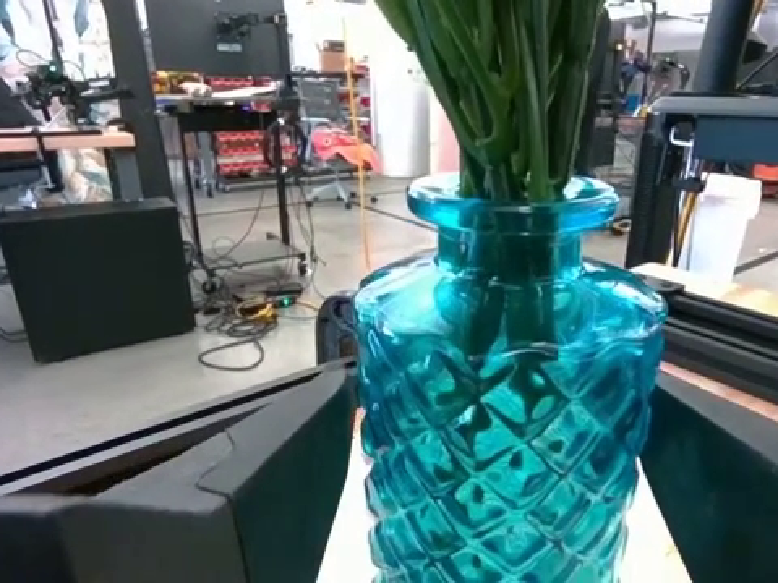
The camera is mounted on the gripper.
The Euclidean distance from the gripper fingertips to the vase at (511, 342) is 0.032 metres.
